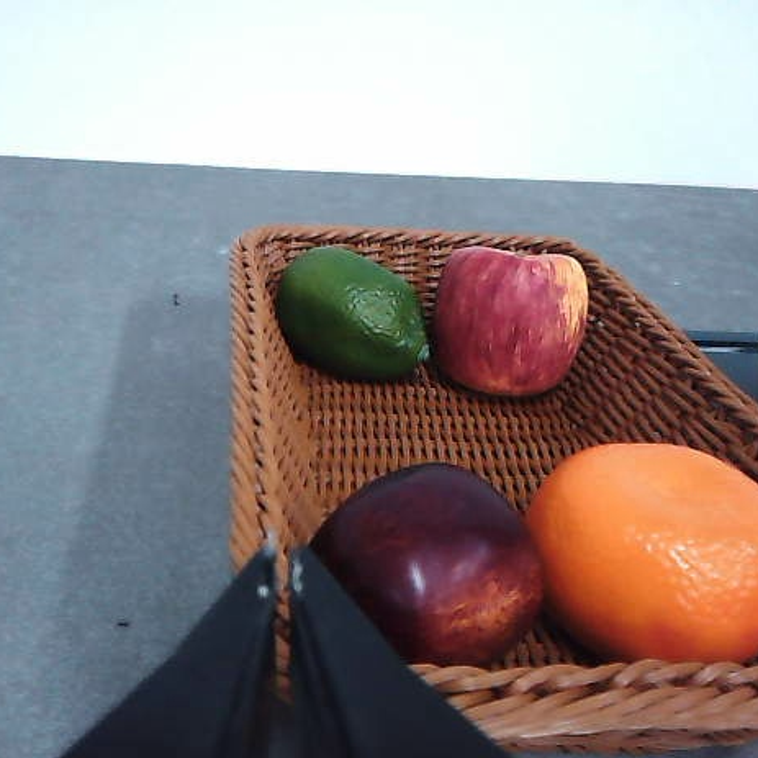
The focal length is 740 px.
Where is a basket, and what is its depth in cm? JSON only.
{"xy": [313, 434], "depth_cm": 33.3}
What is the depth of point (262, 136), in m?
0.688
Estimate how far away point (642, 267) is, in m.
0.558
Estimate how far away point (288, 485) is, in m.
0.241
